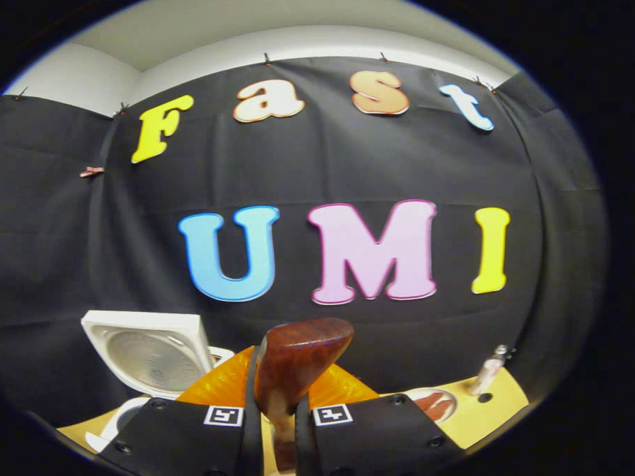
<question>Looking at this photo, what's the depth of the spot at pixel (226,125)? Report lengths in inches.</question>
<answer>approx. 25.1 inches</answer>
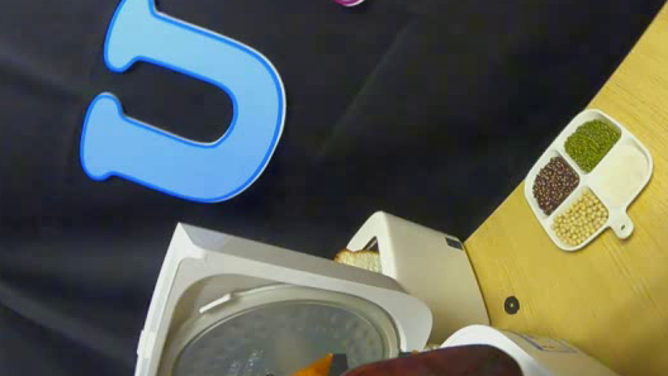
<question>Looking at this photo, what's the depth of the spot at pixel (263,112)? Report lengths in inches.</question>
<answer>approx. 21.8 inches</answer>
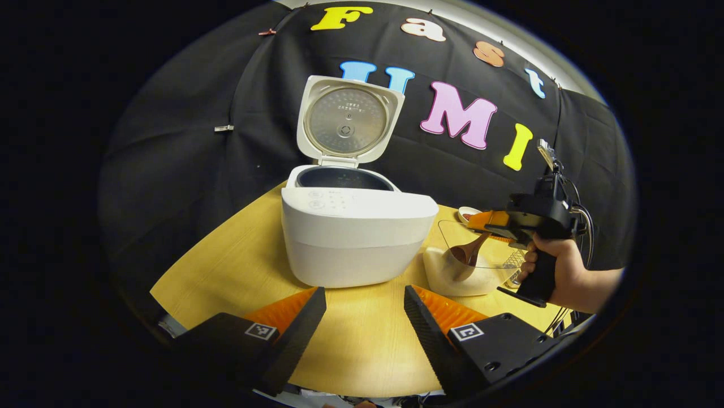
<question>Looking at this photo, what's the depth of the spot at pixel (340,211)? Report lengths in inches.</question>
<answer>approx. 8.0 inches</answer>
